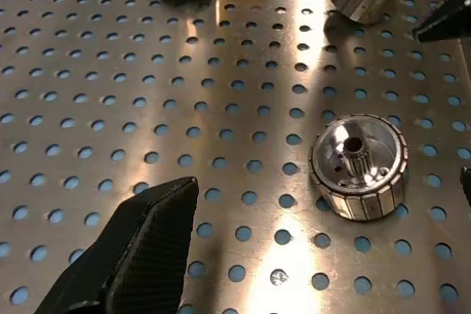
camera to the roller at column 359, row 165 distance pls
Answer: 14.9cm
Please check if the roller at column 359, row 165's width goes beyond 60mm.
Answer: no
